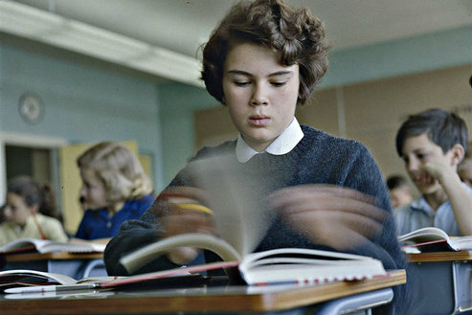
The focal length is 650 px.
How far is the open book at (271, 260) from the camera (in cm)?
69.7
